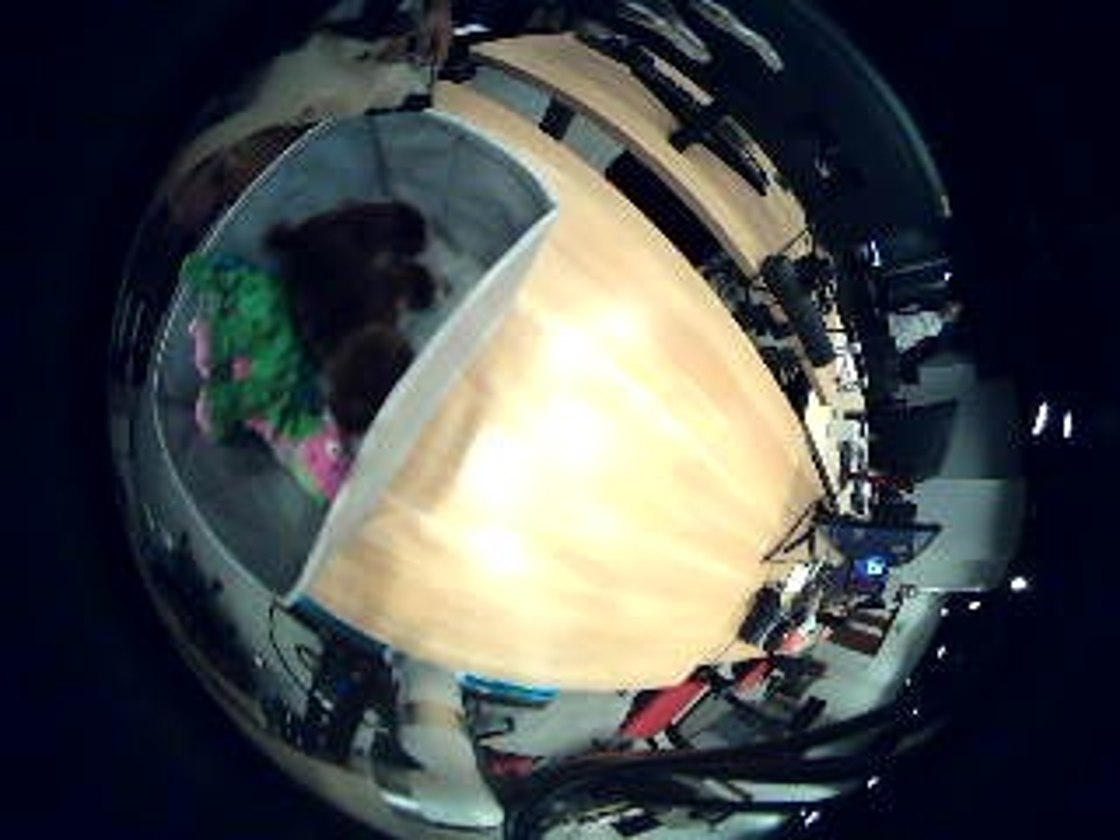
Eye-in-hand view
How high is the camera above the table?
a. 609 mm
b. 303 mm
b
